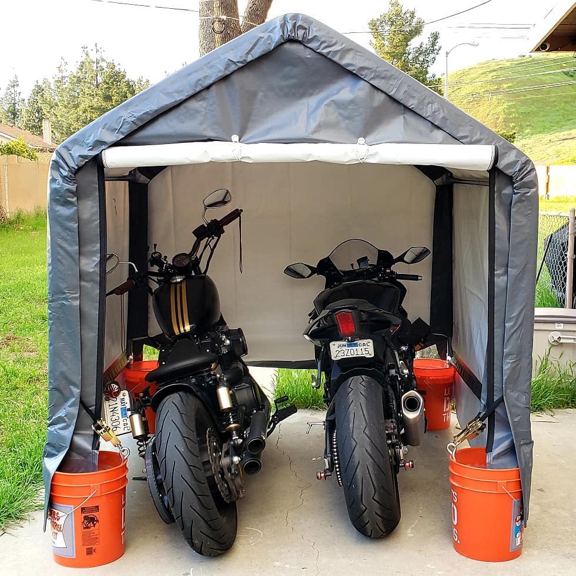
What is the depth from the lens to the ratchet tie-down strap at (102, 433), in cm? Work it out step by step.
Opposite edges: (80, 403), (129, 451)
True span parallel to the image plane: about 30.9 cm
Span in the image = sqrt((129 - 80)^2 + (451 - 403)^2) = 69 px
Focal length: about 680 px
Distance = focal length * true span / span in the image = 680 * 30.9 / 69 = 304.5 cm
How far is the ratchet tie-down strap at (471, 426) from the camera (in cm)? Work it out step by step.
Opposite edges: (447, 451), (503, 400)
True span parallel to the image plane: about 35.0 cm
Span in the image = sqrt((503 - 447)^2 + (451 - 400)^2) = 76 px
Distance = focal length * true span / span in the image = 680 * 35.0 / 76 = 313.2 cm
